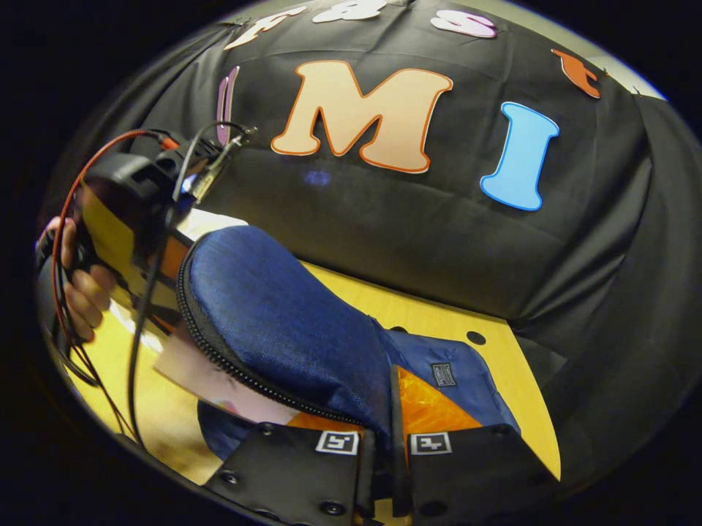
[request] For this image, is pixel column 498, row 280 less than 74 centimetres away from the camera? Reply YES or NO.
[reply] YES
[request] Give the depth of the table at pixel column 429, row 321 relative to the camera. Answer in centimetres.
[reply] roughly 50.5 centimetres
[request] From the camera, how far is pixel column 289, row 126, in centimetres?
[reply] roughly 45.4 centimetres
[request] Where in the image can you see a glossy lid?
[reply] glossy lid not found
